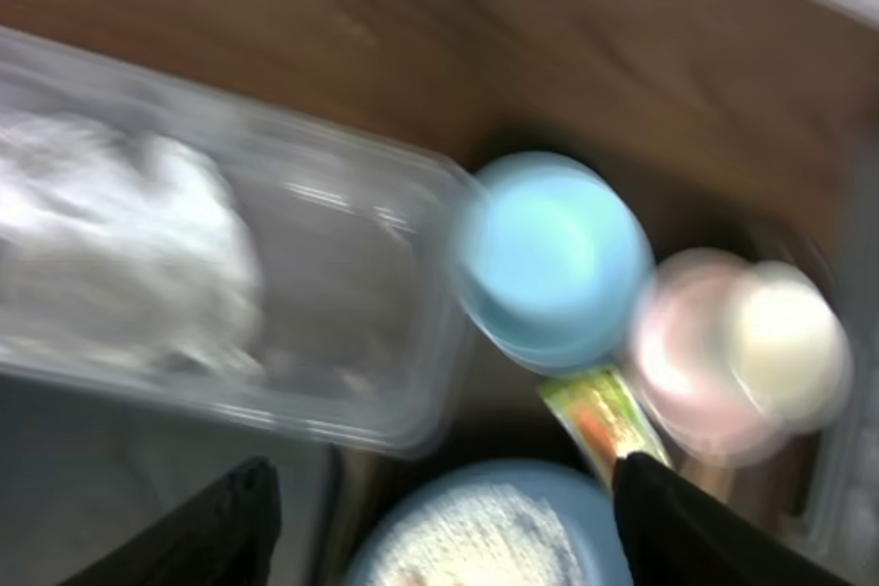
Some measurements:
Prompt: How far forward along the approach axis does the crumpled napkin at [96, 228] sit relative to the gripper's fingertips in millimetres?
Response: 200 mm

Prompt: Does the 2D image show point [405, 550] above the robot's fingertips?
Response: No

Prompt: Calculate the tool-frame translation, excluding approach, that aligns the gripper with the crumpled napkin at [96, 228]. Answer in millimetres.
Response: Left by 187 mm, down by 21 mm

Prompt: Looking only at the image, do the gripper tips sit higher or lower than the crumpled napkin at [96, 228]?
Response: Lower

